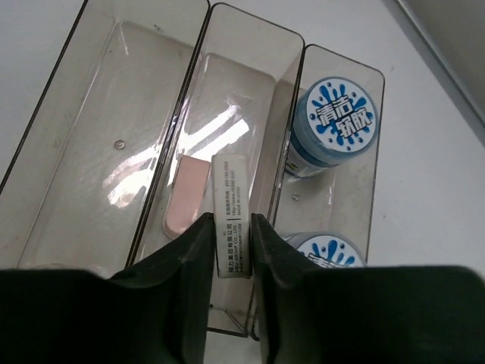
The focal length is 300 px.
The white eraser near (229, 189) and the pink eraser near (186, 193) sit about 0.08m from each other.
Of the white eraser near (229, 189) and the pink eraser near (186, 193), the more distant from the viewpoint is the pink eraser.
